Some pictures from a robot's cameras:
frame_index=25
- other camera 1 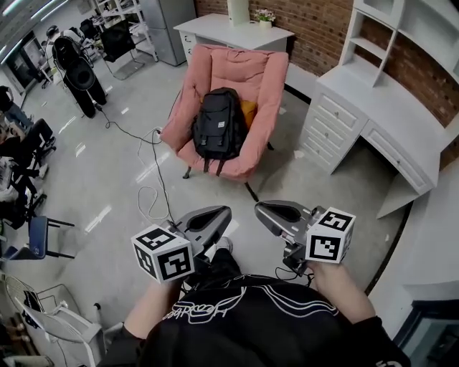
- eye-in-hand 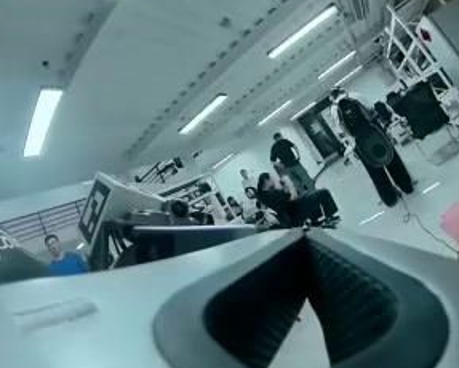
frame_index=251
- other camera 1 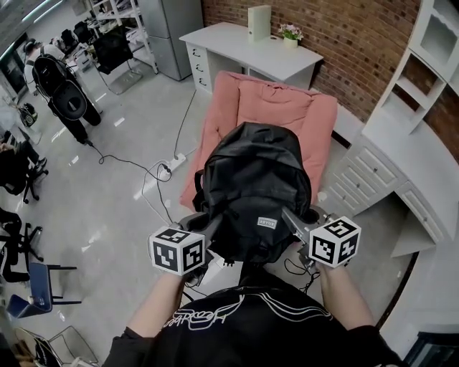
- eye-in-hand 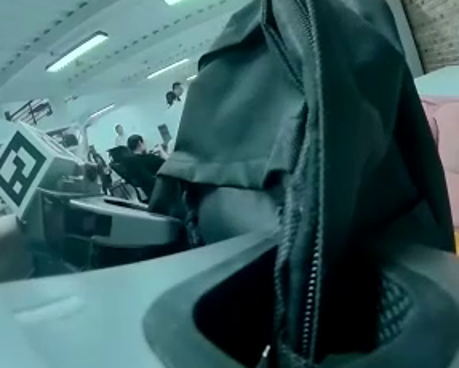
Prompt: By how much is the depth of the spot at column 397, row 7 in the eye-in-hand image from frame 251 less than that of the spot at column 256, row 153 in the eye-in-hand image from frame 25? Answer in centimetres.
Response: 318 cm

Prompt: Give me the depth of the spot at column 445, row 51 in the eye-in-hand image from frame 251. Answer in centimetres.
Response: 117 cm

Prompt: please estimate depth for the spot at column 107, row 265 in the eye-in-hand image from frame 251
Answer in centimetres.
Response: 25 cm

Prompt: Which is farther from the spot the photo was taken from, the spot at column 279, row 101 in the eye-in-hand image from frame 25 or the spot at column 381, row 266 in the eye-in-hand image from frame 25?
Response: the spot at column 279, row 101 in the eye-in-hand image from frame 25

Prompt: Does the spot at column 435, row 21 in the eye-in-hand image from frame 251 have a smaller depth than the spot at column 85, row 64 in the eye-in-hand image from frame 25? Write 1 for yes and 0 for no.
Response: 1

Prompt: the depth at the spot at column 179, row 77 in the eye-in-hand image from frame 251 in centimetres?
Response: 372 cm

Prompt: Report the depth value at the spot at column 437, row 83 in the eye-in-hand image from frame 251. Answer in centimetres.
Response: 98 cm

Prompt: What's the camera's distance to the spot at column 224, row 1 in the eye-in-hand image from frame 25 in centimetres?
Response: 215 cm

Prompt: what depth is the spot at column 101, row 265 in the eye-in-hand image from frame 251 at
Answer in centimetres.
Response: 25 cm

